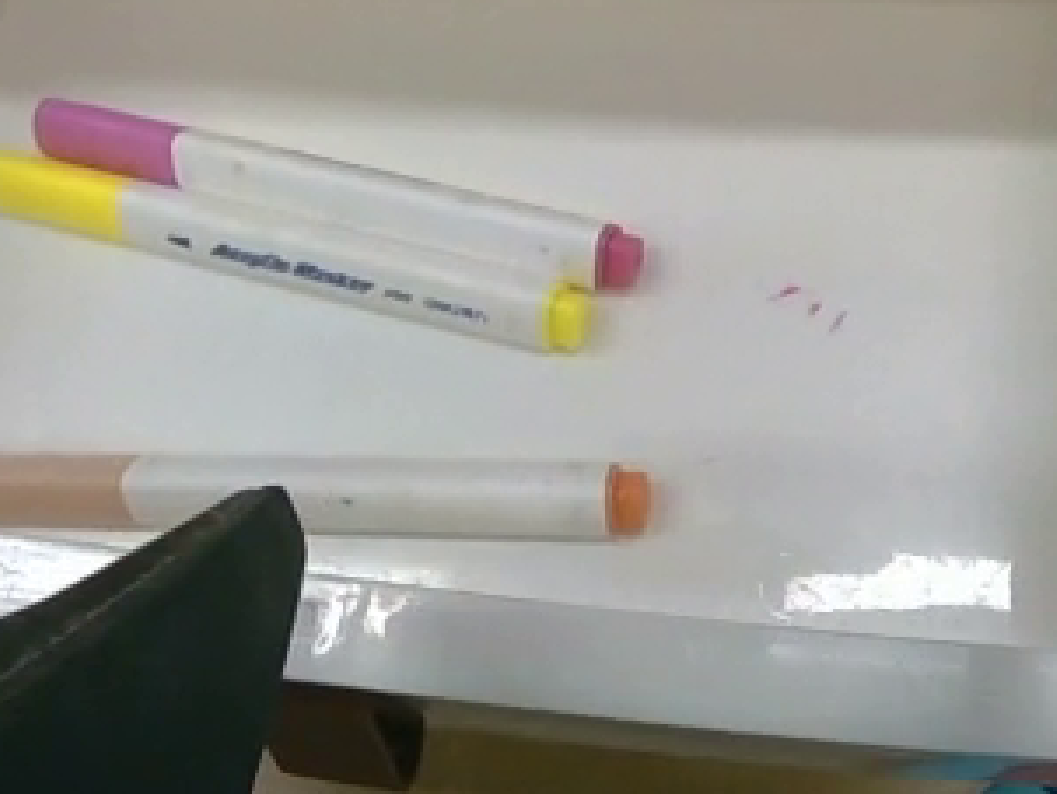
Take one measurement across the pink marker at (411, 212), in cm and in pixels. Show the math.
Real size ~ 12.4 cm
Edges: (36, 127), (643, 265)
Size in the image = sqrt((643 - 36)**2 + (265 - 127)**2) = 622 px
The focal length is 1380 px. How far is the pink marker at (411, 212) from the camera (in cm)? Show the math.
Distance from the camera = focal length * real size / size in the image = 1380 * 12.4 / 622 = 27.5 cm
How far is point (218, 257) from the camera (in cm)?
26.1
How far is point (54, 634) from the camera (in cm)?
10.1
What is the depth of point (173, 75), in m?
0.28
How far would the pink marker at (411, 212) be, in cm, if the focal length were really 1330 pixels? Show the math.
Distance from the camera = focal length * real size / size in the image = 1330 * 12.4 / 622 = 26.5 cm
